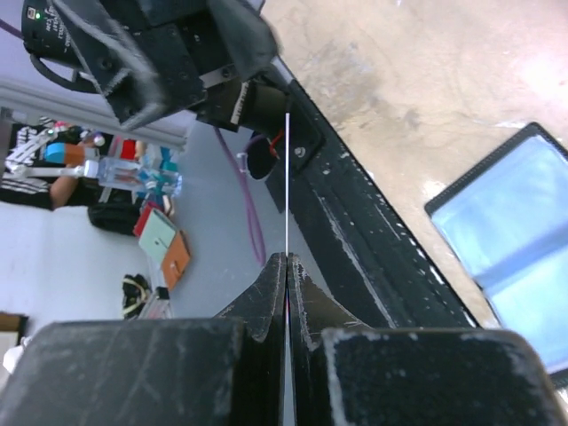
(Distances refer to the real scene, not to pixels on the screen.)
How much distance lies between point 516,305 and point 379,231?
5.36 inches

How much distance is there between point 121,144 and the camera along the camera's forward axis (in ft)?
3.976

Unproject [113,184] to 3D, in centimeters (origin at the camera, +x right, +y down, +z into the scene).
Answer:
(-34.5, -6.6, 67.2)

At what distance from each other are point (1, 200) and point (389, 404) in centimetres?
198.0

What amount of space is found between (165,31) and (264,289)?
0.633ft

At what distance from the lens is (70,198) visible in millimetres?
1585

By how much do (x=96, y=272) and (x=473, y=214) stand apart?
2.742 metres

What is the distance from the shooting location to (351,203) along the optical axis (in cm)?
37.7

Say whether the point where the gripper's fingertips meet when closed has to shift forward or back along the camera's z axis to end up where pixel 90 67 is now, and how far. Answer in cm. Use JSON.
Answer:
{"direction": "forward", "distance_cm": 4.8}

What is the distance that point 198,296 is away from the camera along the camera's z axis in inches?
24.57

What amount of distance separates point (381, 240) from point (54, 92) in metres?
0.622

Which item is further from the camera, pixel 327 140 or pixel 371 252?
pixel 327 140

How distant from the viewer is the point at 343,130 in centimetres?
40.4

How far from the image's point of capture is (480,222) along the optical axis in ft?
0.863

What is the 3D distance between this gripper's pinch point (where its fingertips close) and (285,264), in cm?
2.4

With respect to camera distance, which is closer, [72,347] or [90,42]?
[72,347]

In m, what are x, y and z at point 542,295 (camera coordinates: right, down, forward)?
(0.165, 0.050, 0.225)

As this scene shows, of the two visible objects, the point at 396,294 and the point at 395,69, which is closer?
the point at 396,294

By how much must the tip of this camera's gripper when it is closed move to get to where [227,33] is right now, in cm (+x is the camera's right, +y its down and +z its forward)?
(-3.7, -13.0, 6.0)

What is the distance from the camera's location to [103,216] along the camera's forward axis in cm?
265.2

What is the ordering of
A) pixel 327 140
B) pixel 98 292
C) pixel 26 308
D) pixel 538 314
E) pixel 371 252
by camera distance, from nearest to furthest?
pixel 538 314
pixel 371 252
pixel 327 140
pixel 26 308
pixel 98 292

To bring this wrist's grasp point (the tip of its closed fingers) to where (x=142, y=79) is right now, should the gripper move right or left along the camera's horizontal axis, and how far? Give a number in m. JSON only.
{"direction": "left", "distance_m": 0.076}

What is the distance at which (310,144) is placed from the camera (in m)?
0.431

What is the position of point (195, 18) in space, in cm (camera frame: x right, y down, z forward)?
(-6.2, -13.1, 22.5)

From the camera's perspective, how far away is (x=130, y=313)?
236.7 cm

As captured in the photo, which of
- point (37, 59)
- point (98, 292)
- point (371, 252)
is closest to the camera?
point (37, 59)

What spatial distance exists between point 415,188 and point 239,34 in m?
0.206
